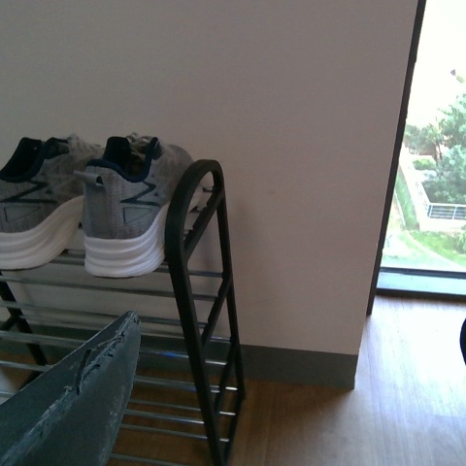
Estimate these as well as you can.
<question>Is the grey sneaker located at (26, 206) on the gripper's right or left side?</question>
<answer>left</answer>
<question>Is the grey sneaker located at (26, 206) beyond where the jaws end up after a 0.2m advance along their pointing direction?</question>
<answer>yes</answer>
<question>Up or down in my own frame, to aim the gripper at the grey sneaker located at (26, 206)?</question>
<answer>down</answer>
